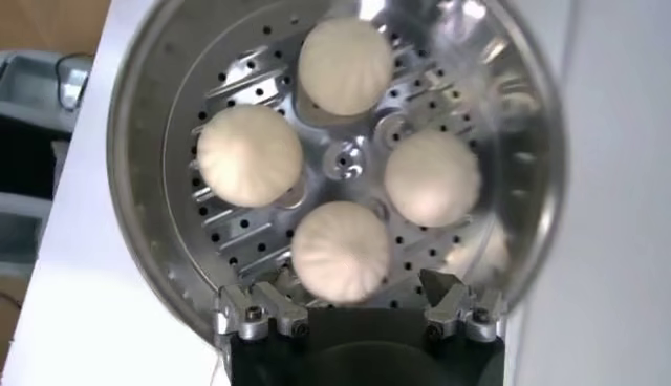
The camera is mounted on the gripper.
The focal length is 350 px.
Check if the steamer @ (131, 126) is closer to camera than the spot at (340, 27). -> yes
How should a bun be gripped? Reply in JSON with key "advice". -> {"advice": "Grip it gently around the sides, since it is soft and could be squashed or torn."}
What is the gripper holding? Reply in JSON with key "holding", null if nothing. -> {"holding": null}
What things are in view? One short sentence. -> Four pale round buns sit in a metal steamer on a white surface, with a black and silver gripper at the bottom edge and grey items at the left.
